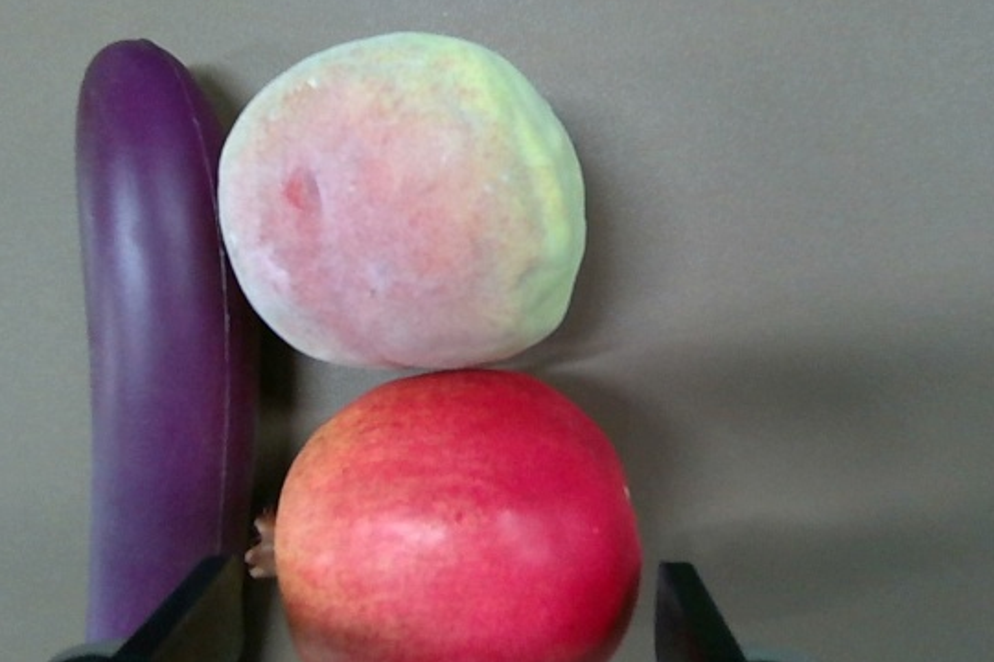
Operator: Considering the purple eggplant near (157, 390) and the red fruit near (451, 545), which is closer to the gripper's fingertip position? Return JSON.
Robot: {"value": "red fruit"}
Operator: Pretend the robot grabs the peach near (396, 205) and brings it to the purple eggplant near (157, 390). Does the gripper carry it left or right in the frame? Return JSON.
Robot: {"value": "left"}
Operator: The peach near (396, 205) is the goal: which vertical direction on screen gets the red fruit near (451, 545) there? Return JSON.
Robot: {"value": "up"}
